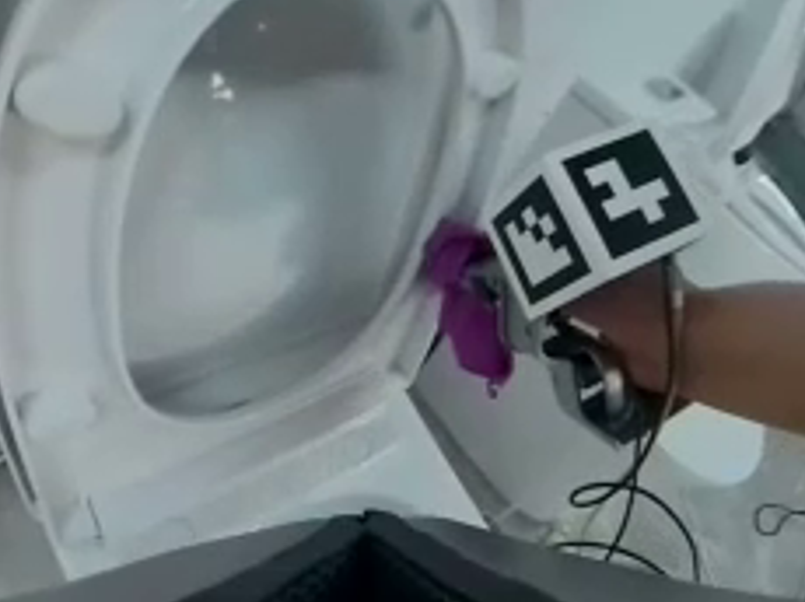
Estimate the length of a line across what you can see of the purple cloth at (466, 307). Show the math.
Physical size: about 12.0 cm
Edge pixels: (449, 220), (481, 375)
Size in pixels = sqrt((481 - 449)^2 + (375 - 220)^2) = 158 px
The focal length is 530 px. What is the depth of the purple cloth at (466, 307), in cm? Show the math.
Depth = focal length * physical size / size in pixels = 530 * 12.0 / 158 = 40.3 cm
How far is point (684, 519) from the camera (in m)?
1.113
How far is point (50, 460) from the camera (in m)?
0.316
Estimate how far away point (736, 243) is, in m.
1.461
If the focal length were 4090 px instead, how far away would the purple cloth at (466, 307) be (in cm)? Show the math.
Depth = focal length * physical size / size in pixels = 4090 * 12.0 / 158 = 310.6 cm
